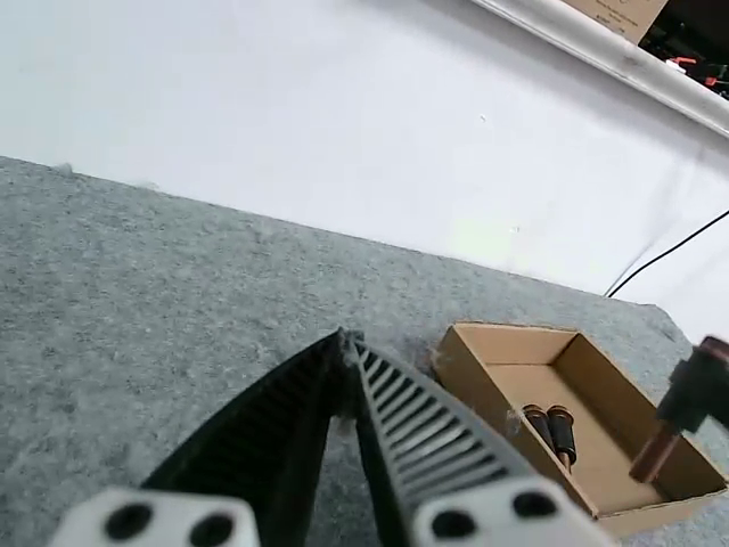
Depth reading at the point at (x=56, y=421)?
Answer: The camera is 23.2 cm from the point at (x=56, y=421).
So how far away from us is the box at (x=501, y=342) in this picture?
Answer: Approximately 41.1 cm.
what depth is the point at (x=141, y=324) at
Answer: It's 30.3 cm away.
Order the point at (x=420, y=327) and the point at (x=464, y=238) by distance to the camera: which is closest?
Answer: The point at (x=420, y=327), I think.
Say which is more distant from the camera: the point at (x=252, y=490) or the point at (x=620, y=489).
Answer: The point at (x=620, y=489) is the more distant one.
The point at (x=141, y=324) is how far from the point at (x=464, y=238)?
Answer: Looks like 37.8 cm.
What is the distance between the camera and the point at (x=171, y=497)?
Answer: It's 7.9 cm away.
